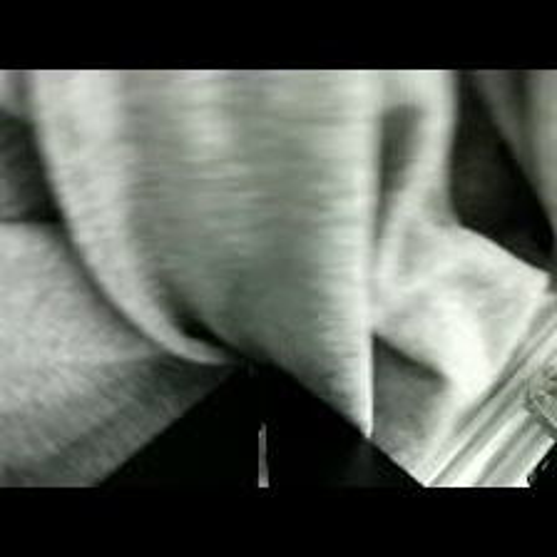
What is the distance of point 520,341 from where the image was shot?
1.392 feet

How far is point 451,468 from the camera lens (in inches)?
15.05

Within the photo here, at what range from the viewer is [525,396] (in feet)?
1.329

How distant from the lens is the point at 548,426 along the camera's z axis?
38.9 centimetres

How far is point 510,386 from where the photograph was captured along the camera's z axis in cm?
40.8

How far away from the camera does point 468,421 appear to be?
1.304ft

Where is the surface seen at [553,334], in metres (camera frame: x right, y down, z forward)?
(0.210, 0.033, 0.426)

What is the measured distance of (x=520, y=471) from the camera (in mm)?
384

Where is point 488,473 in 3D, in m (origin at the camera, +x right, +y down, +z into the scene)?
(0.147, 0.119, 0.383)

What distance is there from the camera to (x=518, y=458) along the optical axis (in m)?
0.388

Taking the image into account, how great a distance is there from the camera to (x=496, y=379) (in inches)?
16.15
